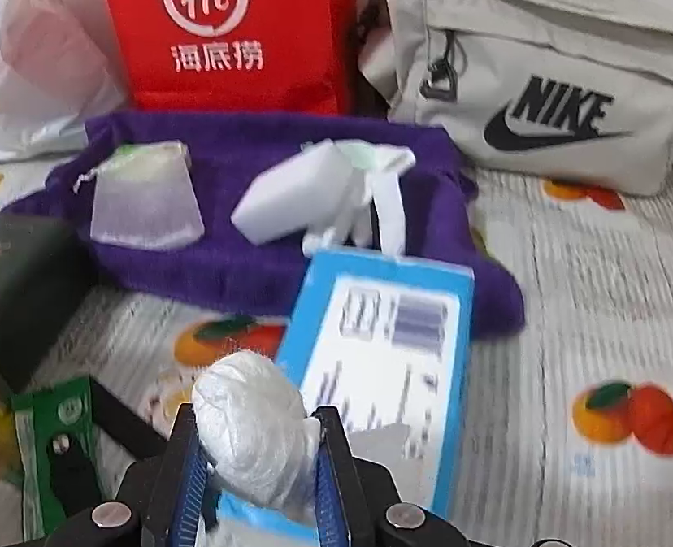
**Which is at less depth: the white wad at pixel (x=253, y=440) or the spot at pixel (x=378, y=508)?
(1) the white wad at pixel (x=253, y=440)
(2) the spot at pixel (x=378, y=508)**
2

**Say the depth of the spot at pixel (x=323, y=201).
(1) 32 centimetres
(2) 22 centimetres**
1

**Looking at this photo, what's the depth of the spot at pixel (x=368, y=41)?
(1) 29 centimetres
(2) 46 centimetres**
2

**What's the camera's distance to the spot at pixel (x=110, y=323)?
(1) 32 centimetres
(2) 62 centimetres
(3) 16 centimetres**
1

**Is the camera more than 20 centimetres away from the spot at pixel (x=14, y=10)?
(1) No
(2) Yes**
2

